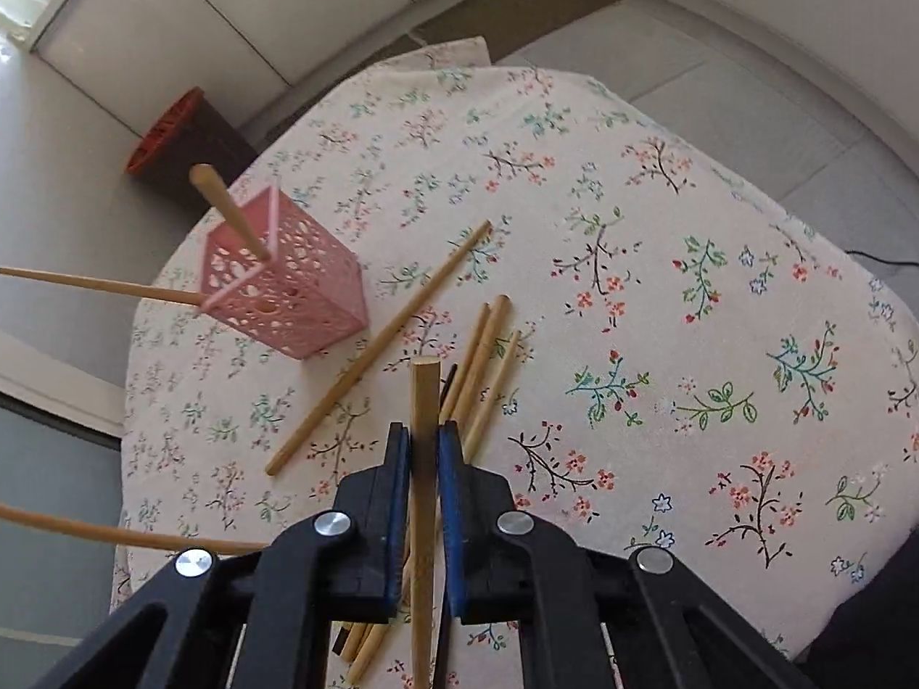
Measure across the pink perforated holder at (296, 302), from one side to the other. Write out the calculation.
True size ≈ 9.2 cm
Edges: (242, 332), (328, 231)
Apparent size = √((328 − 242)² + (332 − 231)²) = 133 px
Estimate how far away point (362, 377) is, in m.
0.297
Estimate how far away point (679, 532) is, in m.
0.169
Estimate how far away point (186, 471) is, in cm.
35.0
